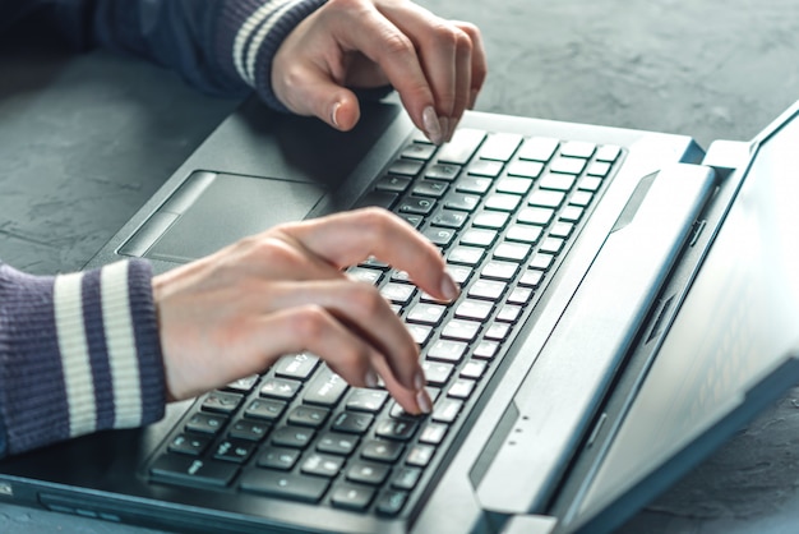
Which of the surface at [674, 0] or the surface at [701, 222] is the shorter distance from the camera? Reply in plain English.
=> Should be the surface at [701, 222].
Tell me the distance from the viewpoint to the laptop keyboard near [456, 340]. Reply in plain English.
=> That's 103.9 cm.
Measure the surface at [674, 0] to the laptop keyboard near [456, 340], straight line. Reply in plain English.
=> I get 56.5 cm.
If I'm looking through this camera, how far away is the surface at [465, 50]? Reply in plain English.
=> About 126.3 cm.
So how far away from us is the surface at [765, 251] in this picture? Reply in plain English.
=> Its depth is about 101.4 cm.
